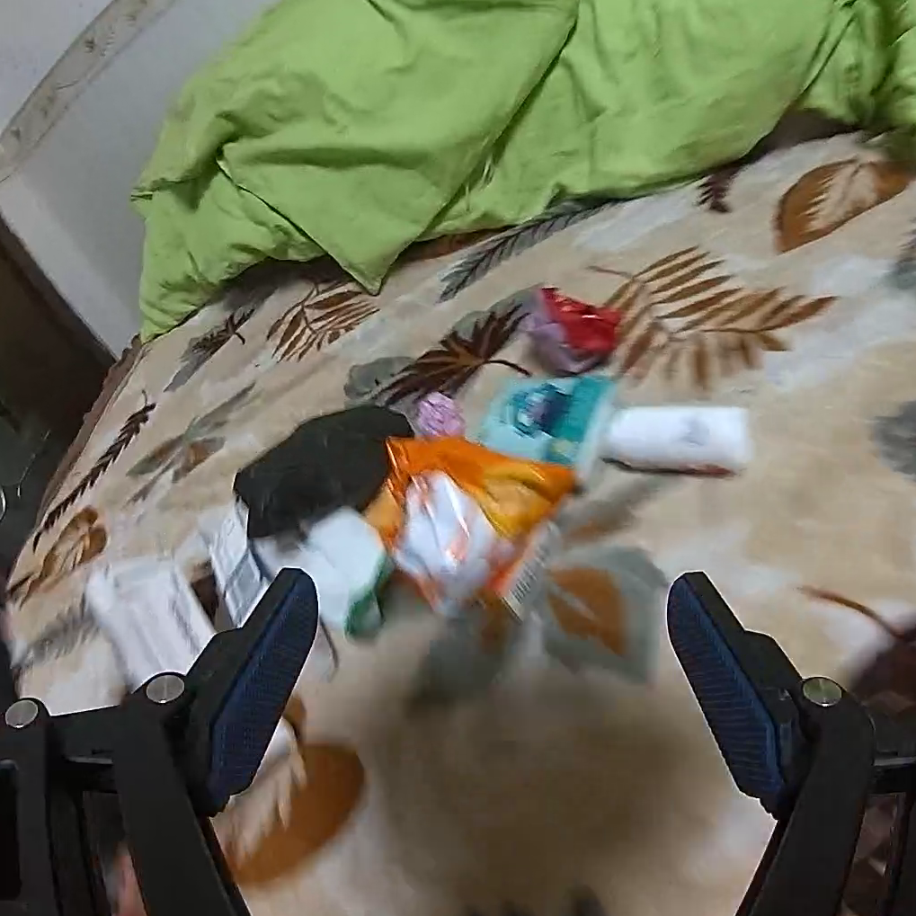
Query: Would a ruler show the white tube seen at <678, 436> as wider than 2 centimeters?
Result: Yep.
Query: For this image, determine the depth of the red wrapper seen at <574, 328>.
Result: Approximately 29.8 centimeters.
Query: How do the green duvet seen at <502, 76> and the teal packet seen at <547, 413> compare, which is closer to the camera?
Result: Going with the teal packet.
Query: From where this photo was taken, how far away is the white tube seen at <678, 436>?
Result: 23.9 centimeters.
